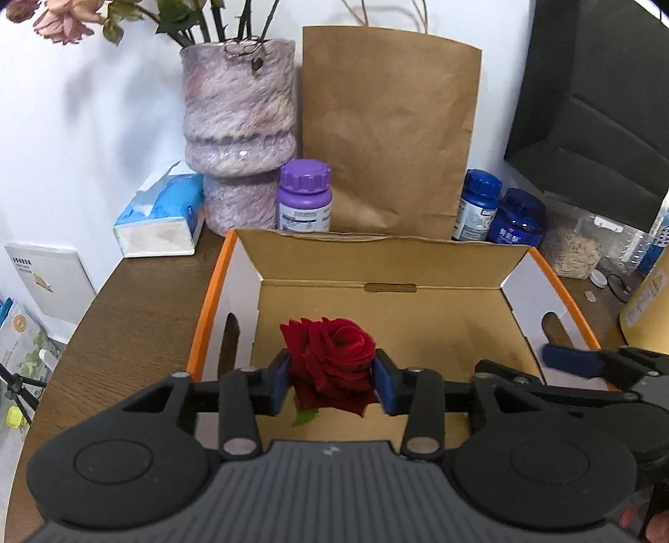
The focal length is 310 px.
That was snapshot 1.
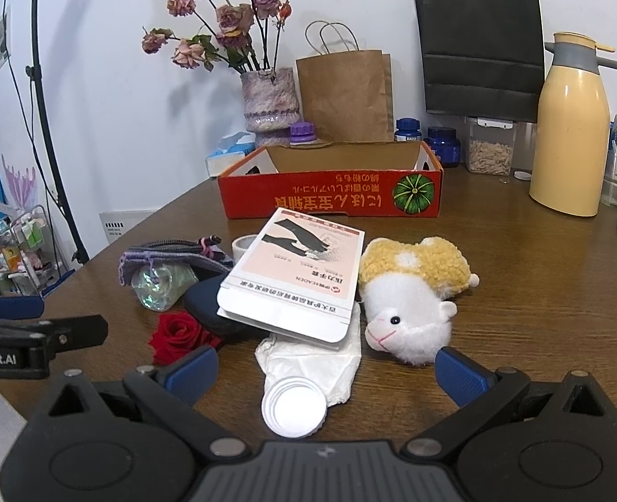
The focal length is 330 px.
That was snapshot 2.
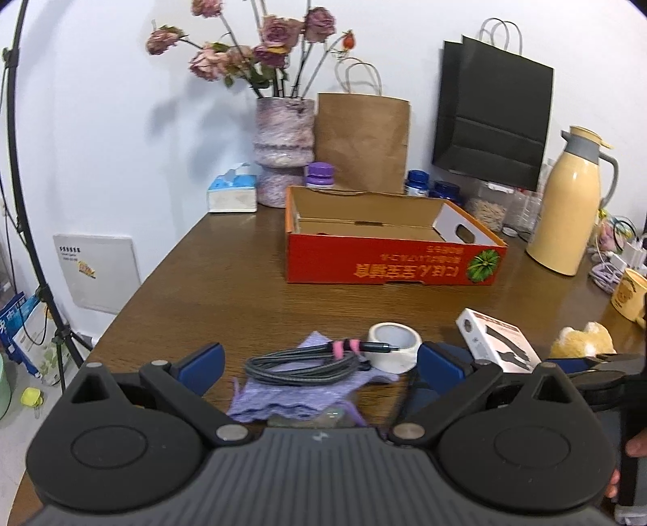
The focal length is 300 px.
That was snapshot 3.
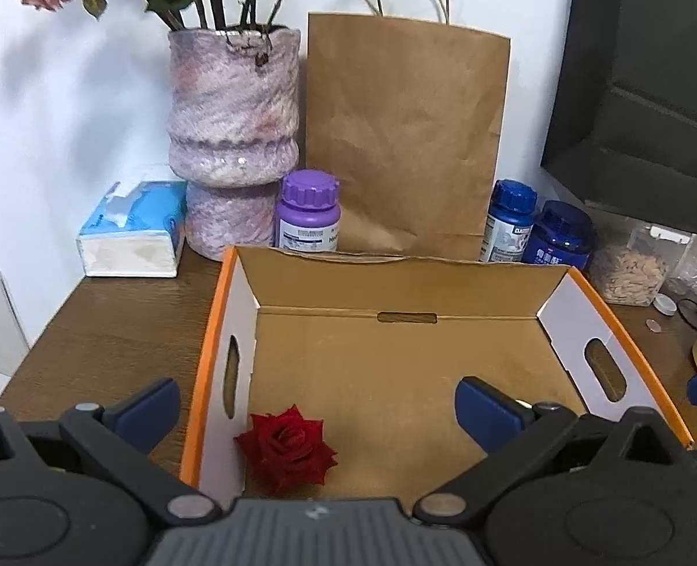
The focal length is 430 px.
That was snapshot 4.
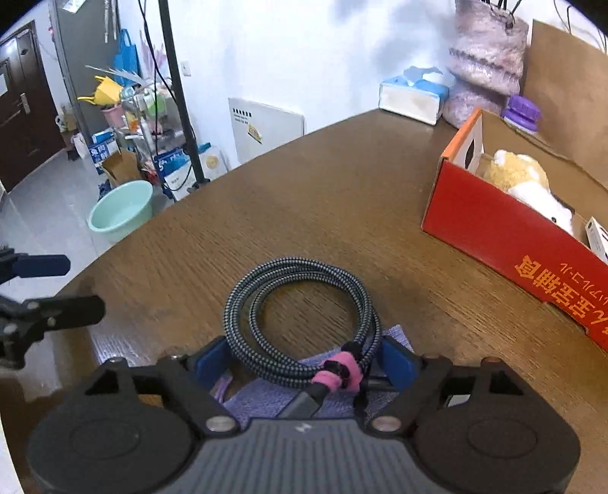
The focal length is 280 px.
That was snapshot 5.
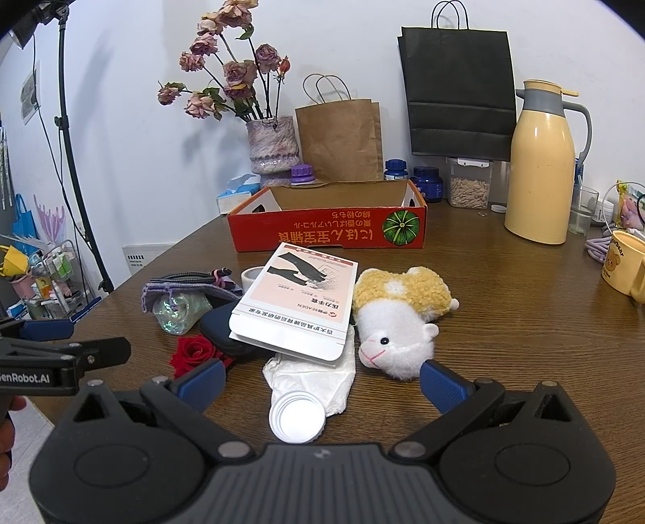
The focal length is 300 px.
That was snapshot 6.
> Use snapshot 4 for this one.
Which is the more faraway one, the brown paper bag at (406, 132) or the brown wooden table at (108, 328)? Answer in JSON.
{"estimate": "brown paper bag"}
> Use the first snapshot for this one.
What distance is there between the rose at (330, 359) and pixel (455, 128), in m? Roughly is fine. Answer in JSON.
{"estimate_m": 0.30}
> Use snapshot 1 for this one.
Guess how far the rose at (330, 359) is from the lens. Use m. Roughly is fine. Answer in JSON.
{"estimate_m": 0.13}
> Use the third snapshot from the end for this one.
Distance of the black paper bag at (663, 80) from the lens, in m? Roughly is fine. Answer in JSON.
{"estimate_m": 0.31}
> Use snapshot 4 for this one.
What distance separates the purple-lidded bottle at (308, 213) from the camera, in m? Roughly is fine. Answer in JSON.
{"estimate_m": 0.40}
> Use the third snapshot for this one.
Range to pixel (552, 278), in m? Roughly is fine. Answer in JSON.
{"estimate_m": 0.47}
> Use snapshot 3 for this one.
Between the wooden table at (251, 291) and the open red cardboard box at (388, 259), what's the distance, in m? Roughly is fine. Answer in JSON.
{"estimate_m": 0.18}
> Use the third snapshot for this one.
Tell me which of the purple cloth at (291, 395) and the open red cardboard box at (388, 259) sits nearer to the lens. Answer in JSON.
{"estimate": "purple cloth"}
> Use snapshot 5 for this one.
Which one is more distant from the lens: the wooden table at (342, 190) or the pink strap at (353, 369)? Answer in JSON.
{"estimate": "wooden table"}
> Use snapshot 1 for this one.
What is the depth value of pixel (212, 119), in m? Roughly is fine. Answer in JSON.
{"estimate_m": 0.26}
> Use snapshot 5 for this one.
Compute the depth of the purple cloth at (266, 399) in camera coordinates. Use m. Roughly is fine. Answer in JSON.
{"estimate_m": 0.14}
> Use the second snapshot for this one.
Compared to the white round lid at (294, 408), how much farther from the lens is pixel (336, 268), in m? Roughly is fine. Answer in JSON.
{"estimate_m": 0.09}
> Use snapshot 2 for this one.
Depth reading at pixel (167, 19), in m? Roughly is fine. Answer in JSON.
{"estimate_m": 0.76}
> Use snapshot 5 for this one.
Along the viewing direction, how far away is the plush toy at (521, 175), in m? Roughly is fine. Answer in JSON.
{"estimate_m": 0.20}
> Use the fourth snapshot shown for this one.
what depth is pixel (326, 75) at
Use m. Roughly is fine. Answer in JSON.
{"estimate_m": 0.39}
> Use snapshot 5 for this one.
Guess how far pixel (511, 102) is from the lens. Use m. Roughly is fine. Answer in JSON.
{"estimate_m": 0.28}
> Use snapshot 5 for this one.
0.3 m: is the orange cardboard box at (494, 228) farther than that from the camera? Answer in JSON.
{"estimate": false}
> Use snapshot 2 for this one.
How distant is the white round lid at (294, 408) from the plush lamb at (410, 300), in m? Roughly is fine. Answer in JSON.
{"estimate_m": 0.11}
